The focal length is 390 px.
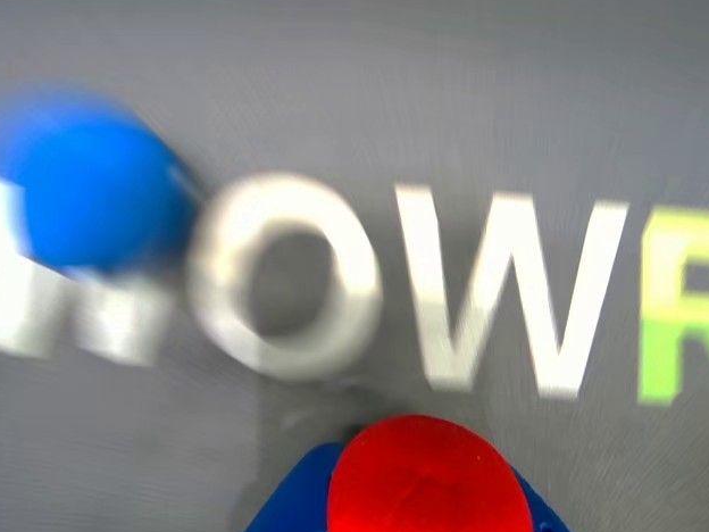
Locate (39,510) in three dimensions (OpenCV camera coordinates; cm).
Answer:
(-8.5, 6.6, 10.2)

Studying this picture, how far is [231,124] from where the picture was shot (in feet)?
0.374

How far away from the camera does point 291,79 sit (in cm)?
11.6

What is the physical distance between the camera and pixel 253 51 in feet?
0.382

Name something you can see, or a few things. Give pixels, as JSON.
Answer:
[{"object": "red ball", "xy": [428, 481]}, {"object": "blue ball", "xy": [90, 180]}]

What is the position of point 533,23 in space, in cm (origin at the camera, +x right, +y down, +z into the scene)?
(5.4, -7.4, 12.1)

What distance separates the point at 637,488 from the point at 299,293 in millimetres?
109

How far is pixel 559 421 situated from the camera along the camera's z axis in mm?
110

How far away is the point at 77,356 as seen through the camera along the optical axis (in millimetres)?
107

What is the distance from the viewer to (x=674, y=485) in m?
0.110

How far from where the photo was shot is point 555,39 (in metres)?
0.121

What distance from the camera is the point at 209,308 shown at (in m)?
0.109

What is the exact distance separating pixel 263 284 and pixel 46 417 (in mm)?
68

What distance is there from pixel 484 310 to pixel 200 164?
0.091 metres

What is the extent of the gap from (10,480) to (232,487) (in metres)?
0.061
